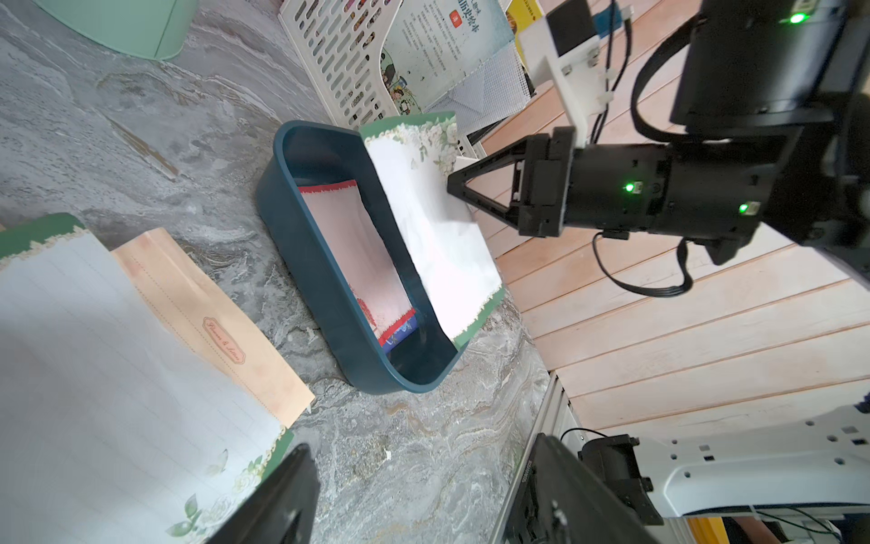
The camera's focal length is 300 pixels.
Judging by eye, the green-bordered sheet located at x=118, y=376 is 14.5 cm from the camera.
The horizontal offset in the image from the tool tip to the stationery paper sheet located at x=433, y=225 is 0.5 cm to the right.
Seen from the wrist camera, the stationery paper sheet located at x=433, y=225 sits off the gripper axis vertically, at 1.1 cm up.
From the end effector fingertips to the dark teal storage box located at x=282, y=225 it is 21.4 cm.
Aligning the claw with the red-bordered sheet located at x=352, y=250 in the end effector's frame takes 8.1 cm to the left and 3.6 cm down.
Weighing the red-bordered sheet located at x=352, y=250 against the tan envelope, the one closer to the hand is the tan envelope.
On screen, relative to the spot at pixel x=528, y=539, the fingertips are higher.
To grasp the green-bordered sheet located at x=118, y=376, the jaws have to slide left.
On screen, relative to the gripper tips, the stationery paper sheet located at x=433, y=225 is higher.
